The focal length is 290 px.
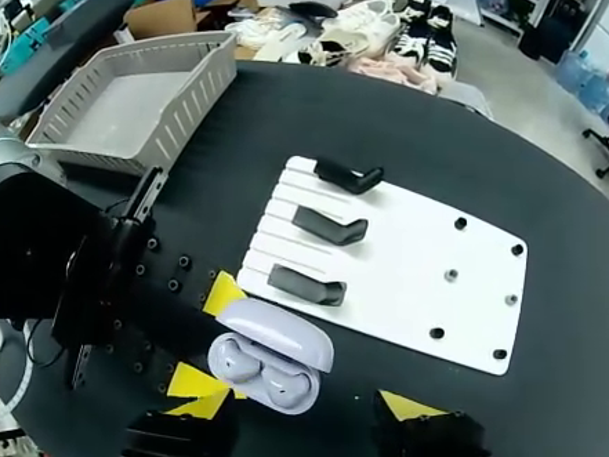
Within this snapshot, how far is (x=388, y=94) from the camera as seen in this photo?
37.8 centimetres

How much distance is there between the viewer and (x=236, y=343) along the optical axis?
111 mm

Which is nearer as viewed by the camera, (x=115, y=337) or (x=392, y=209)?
(x=115, y=337)

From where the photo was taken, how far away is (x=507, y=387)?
0.22m

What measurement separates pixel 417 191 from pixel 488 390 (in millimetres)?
233

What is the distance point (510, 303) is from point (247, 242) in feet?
0.95

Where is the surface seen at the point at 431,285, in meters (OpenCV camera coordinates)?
(0.126, 0.052, 0.265)

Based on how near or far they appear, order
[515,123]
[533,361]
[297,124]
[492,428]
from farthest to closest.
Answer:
[515,123]
[297,124]
[533,361]
[492,428]

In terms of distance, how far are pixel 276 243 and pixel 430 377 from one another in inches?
8.02

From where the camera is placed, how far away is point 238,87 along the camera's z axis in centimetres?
40.1

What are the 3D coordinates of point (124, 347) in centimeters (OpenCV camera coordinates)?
(-8.9, 5.4, 11.4)

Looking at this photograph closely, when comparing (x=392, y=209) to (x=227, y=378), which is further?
(x=392, y=209)

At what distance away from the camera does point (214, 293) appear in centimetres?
12.0

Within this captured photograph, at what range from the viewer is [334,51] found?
2.161 feet

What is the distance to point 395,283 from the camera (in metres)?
0.27

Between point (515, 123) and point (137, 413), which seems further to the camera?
point (515, 123)

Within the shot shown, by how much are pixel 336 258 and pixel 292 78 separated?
29.1 cm

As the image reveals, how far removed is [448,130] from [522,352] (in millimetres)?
295

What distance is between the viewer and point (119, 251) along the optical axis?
0.12 metres

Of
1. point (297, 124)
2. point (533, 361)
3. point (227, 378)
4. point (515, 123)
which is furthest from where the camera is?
point (515, 123)

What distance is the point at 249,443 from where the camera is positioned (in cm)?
22.2

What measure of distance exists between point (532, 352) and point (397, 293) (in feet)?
0.62

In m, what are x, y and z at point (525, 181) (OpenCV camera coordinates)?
(0.302, -0.082, 0.318)
